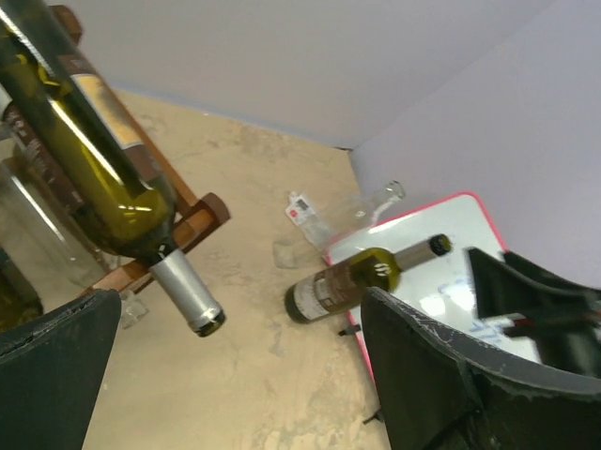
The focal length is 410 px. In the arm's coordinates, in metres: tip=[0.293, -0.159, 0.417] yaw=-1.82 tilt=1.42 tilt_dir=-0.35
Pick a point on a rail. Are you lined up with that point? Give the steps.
Rail: at (194, 220)
Spot straight below the gripper: (41, 415)
Gap right in the picture ≈ 0.041 m
Gap up in the picture ≈ 0.125 m
Picture right, in the arm's axes = (cos(yaw), sin(yaw)) = (cos(-1.82), sin(-1.82)) = (-0.247, -0.969)
Picture up, in the arm's axes = (-sin(yaw), cos(yaw)) = (0.969, -0.247)
Move = gap right * picture right + gap up * picture up = 0.041 * (-0.247, -0.969) + 0.125 * (0.969, -0.247) = (0.111, -0.071) m
New position = tip + move = (0.293, -0.159) + (0.111, -0.071) = (0.404, -0.230) m
Distance to move = sqrt(0.111^2 + (-0.071)^2) = 0.132 m
Lined up (within 0.02 m)? 0.132 >= 0.02, so no
